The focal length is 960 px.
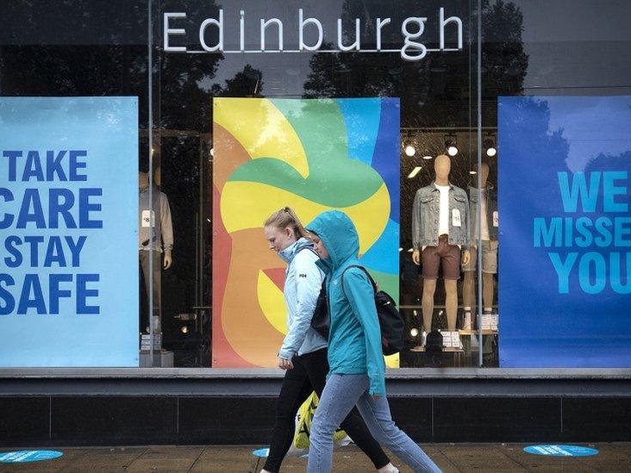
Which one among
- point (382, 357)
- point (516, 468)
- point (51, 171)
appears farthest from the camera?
point (51, 171)

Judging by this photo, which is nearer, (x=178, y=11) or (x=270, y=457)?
(x=270, y=457)

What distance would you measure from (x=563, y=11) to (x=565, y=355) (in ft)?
10.8

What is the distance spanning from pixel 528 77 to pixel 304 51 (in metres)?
2.17

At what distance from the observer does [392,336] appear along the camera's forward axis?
5.91 m

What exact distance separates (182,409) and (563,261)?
3844 mm

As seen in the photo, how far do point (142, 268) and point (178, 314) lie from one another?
1.83 ft

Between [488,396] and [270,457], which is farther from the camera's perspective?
[488,396]

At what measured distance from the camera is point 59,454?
8346 millimetres

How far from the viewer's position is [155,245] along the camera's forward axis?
9.18 metres

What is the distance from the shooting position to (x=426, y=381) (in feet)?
29.5

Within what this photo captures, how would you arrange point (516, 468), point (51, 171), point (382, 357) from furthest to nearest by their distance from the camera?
point (51, 171), point (516, 468), point (382, 357)

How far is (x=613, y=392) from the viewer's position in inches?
352

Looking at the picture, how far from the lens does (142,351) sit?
910 cm

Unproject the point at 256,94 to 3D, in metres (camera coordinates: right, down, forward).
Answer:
(-0.57, -1.37, 9.22)

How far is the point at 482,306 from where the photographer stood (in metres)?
9.24

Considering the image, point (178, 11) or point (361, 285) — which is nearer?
point (361, 285)

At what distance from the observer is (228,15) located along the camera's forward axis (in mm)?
9177

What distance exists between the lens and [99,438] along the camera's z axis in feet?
28.5

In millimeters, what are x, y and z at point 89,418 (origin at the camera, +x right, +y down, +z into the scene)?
(-2058, 1654, 8707)

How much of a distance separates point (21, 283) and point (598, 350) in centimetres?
551

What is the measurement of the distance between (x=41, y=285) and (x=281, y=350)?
11.9ft

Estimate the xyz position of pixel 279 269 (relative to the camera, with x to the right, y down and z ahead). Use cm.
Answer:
(-34, 31, 915)
